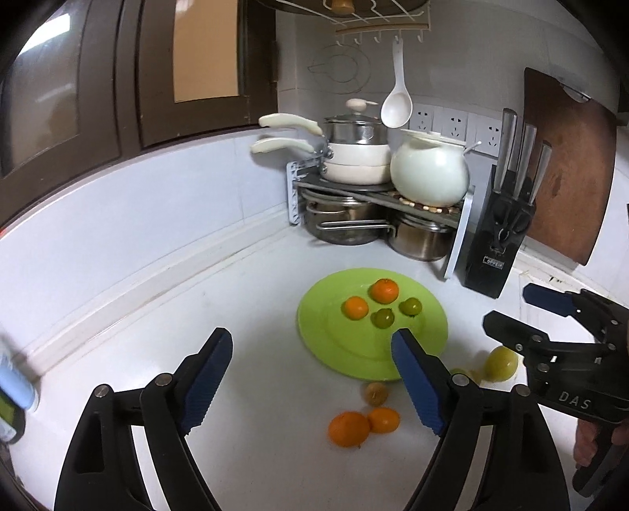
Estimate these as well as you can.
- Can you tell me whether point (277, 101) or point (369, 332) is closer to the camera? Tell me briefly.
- Point (369, 332) is nearer the lens.
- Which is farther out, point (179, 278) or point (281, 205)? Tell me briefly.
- It would be point (281, 205).
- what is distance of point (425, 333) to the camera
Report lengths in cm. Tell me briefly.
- I'd say 30.9 cm.
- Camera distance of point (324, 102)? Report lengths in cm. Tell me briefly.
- 49.3 cm from the camera.
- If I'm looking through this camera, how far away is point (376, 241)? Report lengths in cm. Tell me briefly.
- 55.4 cm.
